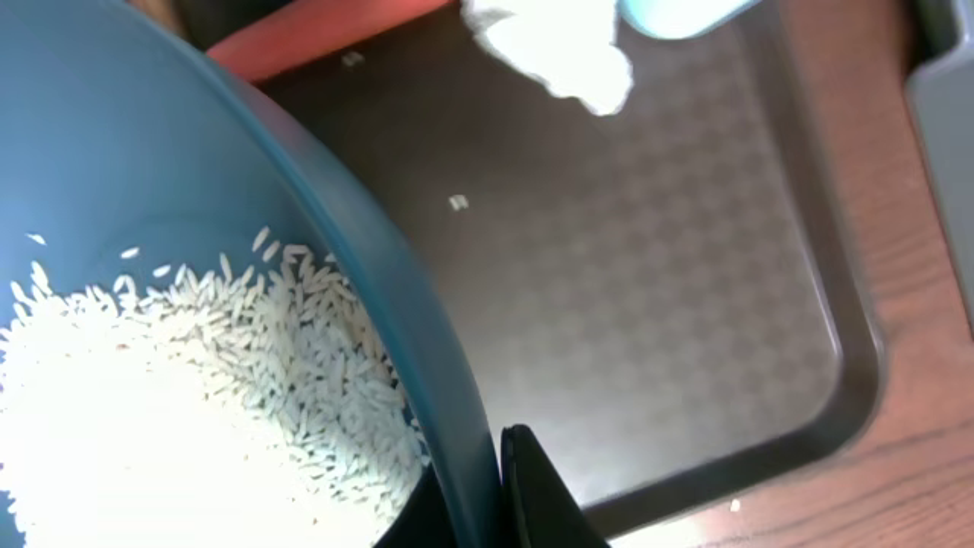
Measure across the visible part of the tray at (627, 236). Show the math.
Actual size ≈ 22.3 cm
Edge pixels: (534, 84), (688, 509)
Apparent size = √((688 - 534)² + (509 - 84)²) = 452 px
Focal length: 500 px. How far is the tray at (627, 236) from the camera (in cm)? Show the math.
Distance from the camera = focal length × actual size / apparent size = 500 × 22.3 / 452 = 24.7 cm
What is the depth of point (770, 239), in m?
0.247
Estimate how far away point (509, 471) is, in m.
0.073
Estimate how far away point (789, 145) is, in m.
0.245
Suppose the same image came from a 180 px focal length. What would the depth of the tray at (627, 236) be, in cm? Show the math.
Distance from the camera = focal length × actual size / apparent size = 180 × 22.3 / 452 = 8.9 cm
